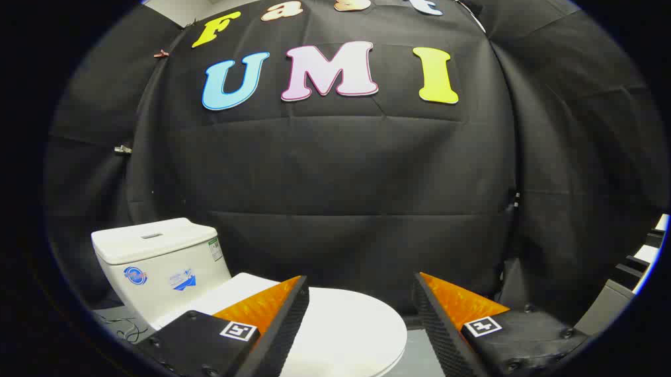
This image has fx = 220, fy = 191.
Operator: How far do you reckon the spot at 389,152 is from the spot at 252,245 (cm)? Digits only.
Robot: 62.3
Operator: How far off is the spot at 389,152 from whoever took this picture (cm)? Digits only.
Robot: 70.1
Operator: Need depth of the spot at 252,245 from the camera. (Unit: cm) Digits only.
Robot: 74.2
Operator: Which of the two, the spot at 482,107 or the spot at 537,111, is further from the camera?
Robot: spot at 482,107
Operator: Along the viewing direction, how far away is the spot at 271,44 (cm)? Digits only.
Robot: 74.0
Operator: Would you say the spot at 474,92 sits under 50 cm away from the camera? Write 1 for yes and 0 for no.
Robot: 0
Operator: From the camera's point of view, is the spot at 323,247 more than 180 cm away? Write 1 for yes and 0 for no.
Robot: 0
